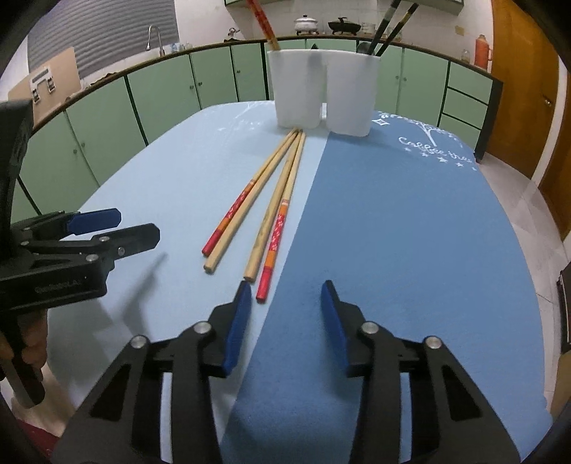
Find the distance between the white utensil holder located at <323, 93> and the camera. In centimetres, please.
About 25.7 cm.
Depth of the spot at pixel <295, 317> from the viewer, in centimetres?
I'd say 11.9 cm.
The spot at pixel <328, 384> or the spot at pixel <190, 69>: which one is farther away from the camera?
the spot at pixel <190, 69>
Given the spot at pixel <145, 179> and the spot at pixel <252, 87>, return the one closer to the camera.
The spot at pixel <145, 179> is in front.
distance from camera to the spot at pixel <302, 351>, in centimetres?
It's about 10.6 cm away.
